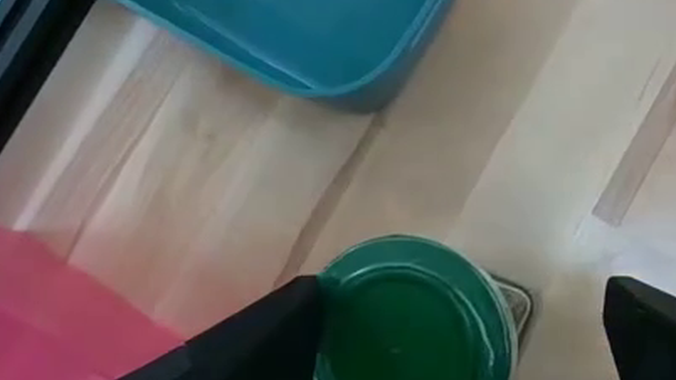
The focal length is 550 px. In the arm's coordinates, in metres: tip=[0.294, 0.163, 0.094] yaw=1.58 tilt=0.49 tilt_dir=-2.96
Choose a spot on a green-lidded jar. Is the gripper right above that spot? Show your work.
Green-lidded jar: pixel (407, 340)
Spot straight below the gripper: (465, 298)
Error right in the image ≈ -0.011 m
Error up in the image ≈ -0.008 m
Image right, in the arm's axes = (cos(yaw), sin(yaw)) = (cos(1.58), sin(1.58)) = (-0.009, 1.000)
Image up, in the arm's axes = (-sin(yaw), cos(yaw)) = (-1.000, -0.009)
Move = error right × image right + error up × image up = -0.011 × (-0.009, 1.000) + (-0.008) × (-1.000, -0.009) = (0.008, -0.011) m
New position = tip + move = (0.294, 0.163) + (0.008, -0.011) = (0.302, 0.152) m
Length of the move = √(0.008² + (-0.011)²) = 0.014 m
Lined up (within 0.02 m)? 0.014 < 0.02, so yes
